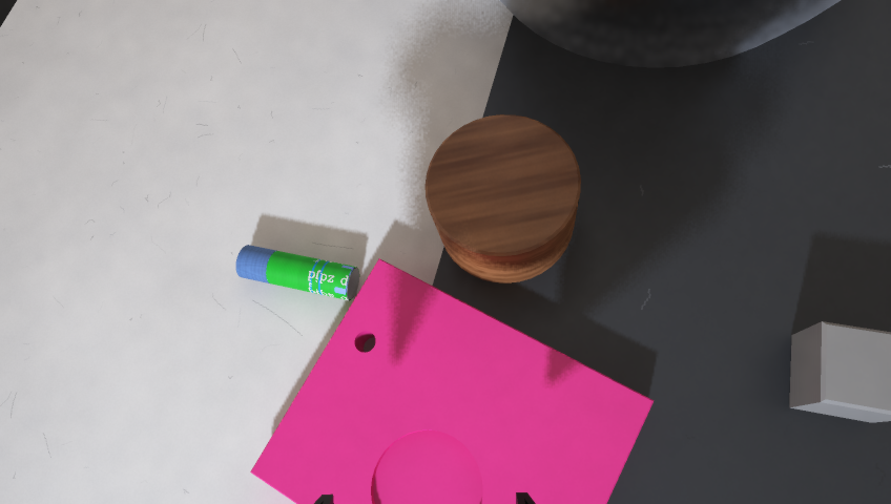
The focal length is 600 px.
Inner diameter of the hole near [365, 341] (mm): 8
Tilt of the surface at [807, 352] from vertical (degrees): 0
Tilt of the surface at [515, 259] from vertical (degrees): 1
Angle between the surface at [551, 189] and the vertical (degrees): 90
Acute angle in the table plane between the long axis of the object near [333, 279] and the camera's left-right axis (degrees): 14
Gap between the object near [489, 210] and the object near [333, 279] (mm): 36
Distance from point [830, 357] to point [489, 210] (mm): 121
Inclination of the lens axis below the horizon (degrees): 70
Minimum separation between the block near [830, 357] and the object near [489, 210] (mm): 88
